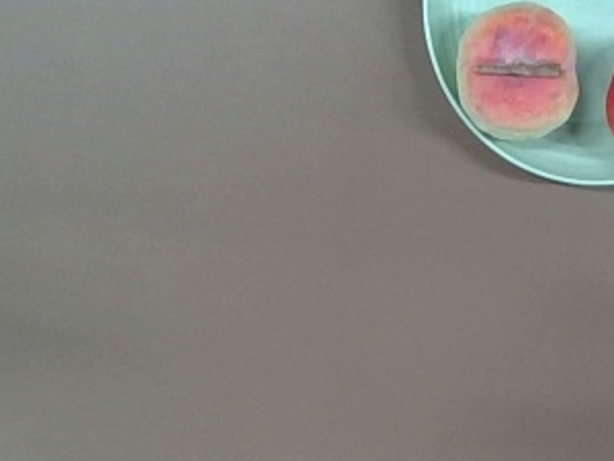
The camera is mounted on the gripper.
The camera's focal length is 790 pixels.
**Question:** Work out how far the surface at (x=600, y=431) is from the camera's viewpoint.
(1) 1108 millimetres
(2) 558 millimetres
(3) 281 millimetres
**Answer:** 2

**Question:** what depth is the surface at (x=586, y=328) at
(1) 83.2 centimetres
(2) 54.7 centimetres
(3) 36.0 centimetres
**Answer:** 2

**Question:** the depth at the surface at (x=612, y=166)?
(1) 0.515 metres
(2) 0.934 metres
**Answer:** 1

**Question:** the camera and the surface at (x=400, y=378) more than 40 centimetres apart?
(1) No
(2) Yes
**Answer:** 2

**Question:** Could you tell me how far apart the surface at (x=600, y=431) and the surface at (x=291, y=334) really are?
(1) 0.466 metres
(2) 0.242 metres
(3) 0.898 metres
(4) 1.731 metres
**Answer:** 2

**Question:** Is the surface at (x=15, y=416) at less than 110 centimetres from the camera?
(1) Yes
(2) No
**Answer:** 1

